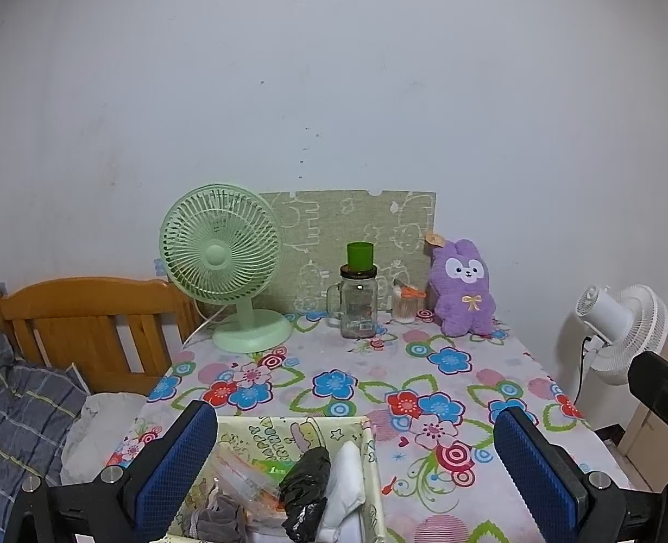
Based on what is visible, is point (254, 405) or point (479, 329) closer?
point (254, 405)

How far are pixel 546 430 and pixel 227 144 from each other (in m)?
0.817

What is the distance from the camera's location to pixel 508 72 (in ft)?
2.055

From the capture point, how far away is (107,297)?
29.72 inches

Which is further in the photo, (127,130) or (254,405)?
(127,130)

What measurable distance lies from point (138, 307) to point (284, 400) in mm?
524

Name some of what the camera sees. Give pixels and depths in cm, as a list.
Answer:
- purple plush rabbit [461,287]: 66.6 cm
- small container [407,303]: 71.5 cm
- green patterned board [350,222]: 75.2 cm
- white floor fan [620,325]: 61.3 cm
- grey pouch [219,517]: 22.1 cm
- green desk fan [222,265]: 53.1 cm

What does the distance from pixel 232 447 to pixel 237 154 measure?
604mm

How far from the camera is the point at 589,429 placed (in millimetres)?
351

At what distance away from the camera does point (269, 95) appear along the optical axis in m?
0.661

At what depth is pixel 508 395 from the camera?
0.462 meters

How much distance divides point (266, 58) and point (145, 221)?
477 millimetres

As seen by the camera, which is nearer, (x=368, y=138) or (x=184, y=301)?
(x=368, y=138)

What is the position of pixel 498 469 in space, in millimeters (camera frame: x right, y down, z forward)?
(202, 241, 323)

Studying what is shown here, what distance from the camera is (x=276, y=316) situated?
0.735 meters

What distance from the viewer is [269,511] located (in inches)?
9.52

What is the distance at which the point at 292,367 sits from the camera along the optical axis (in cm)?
57.8

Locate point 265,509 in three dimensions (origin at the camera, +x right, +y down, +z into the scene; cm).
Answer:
(-6.4, 20.5, 23.6)
